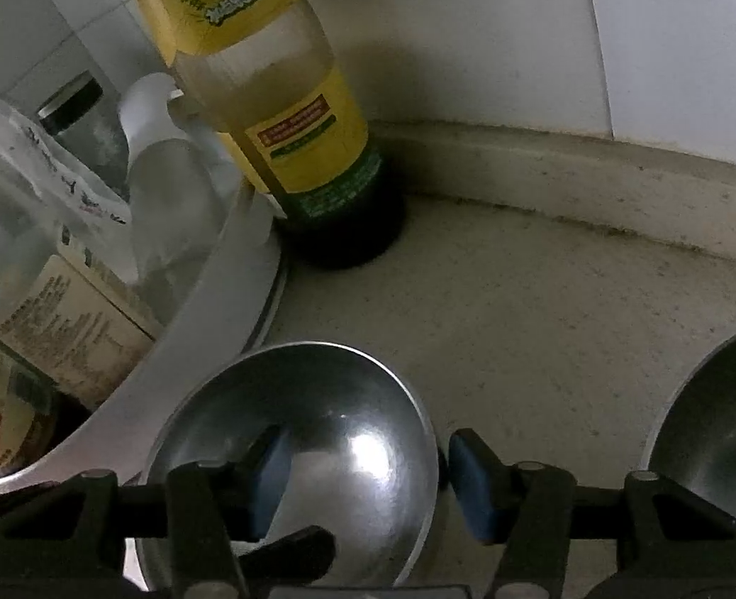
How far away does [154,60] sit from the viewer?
362 mm

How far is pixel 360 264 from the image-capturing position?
0.923 feet

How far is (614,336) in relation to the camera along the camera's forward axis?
0.200 meters

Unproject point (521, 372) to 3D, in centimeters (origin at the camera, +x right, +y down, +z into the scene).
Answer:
(6.3, 3.0, 20.8)

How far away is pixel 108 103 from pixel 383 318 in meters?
0.279

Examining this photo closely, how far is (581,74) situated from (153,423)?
24.2 centimetres

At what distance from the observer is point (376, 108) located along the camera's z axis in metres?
0.284

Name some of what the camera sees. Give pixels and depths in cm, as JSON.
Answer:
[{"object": "yellow-labelled bottle", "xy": [283, 122], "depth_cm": 21.5}]

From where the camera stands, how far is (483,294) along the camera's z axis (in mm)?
240

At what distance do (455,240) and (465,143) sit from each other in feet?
0.164

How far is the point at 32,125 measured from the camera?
258 millimetres

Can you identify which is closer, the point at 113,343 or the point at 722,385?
the point at 722,385

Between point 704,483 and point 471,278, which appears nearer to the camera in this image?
point 704,483

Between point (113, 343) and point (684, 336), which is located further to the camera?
point (113, 343)

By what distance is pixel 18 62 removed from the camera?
0.363 metres

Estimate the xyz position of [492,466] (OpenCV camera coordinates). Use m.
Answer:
(0.026, 0.034, 0.104)

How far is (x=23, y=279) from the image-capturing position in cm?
17.0

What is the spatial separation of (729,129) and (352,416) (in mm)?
182
